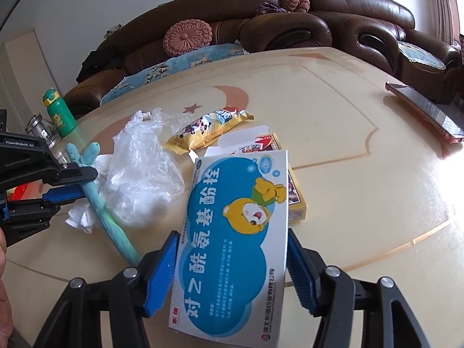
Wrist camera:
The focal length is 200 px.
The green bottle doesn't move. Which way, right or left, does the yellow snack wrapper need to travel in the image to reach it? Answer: Left
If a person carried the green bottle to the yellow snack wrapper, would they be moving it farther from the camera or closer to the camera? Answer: Closer
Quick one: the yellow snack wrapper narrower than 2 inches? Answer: Yes
